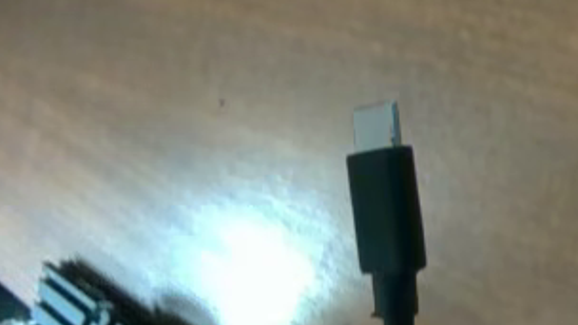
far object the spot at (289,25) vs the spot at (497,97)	spot at (289,25)
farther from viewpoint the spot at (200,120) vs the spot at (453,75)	spot at (200,120)
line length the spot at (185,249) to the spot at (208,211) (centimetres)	3.4
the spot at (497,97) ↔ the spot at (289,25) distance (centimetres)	14.9
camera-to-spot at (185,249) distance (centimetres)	43.9
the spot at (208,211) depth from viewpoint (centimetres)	42.5
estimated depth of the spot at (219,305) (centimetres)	41.2
